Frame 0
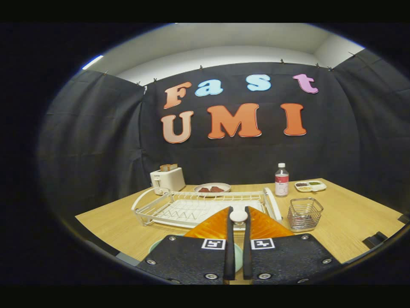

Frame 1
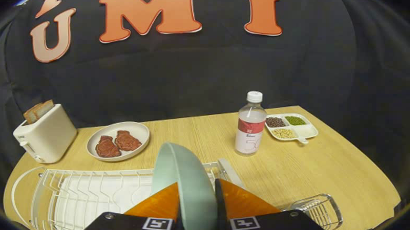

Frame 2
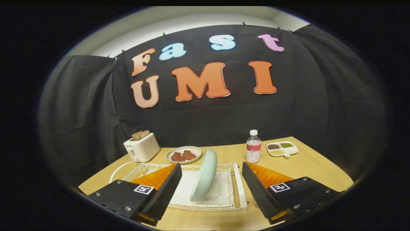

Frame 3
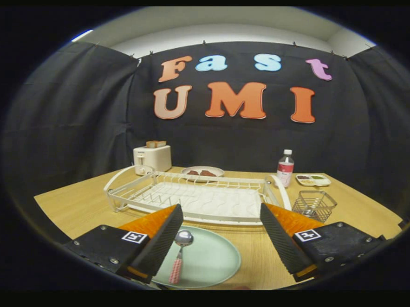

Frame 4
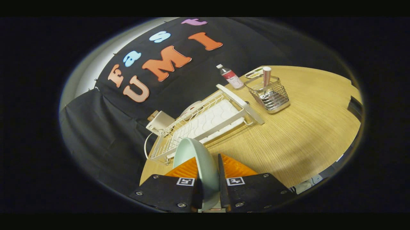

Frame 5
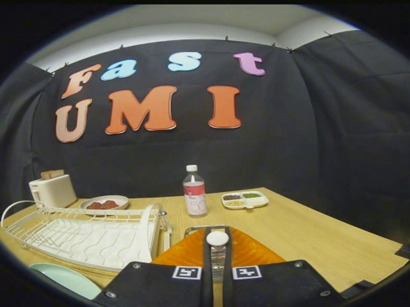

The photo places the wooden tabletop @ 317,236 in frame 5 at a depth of 0.282 m.
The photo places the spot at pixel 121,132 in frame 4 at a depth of 0.803 m.
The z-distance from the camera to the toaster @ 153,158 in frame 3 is 0.660 m.
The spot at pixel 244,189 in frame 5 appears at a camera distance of 0.780 m.
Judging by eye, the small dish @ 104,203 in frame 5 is 0.560 m from the camera.
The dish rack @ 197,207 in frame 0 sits 0.520 m from the camera.
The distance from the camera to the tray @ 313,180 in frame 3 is 0.550 m.
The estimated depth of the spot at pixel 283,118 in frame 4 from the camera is 0.200 m.
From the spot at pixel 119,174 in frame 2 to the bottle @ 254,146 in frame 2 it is 0.673 m.
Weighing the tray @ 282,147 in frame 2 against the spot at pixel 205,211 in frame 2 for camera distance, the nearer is the spot at pixel 205,211 in frame 2.
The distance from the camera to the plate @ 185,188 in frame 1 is 0.100 m.
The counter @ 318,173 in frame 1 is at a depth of 0.315 m.
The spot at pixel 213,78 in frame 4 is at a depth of 0.738 m.
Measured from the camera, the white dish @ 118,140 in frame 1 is 0.447 m away.
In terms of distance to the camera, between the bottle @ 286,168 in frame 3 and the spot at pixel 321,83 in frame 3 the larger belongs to the spot at pixel 321,83 in frame 3.
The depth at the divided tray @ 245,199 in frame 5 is 0.554 m.
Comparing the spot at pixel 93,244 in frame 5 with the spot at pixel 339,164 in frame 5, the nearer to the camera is the spot at pixel 93,244 in frame 5.
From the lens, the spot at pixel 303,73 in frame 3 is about 0.651 m away.
